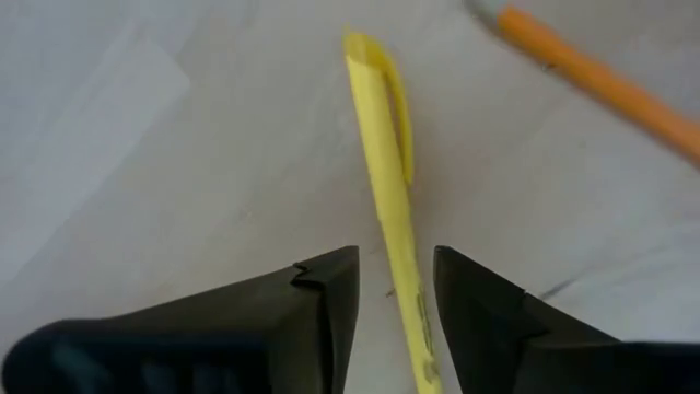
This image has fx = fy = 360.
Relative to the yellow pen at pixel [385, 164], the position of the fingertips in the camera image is lower.
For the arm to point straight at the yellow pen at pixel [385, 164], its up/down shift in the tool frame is 2.4cm up.
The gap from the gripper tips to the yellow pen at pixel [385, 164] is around 3.6cm.
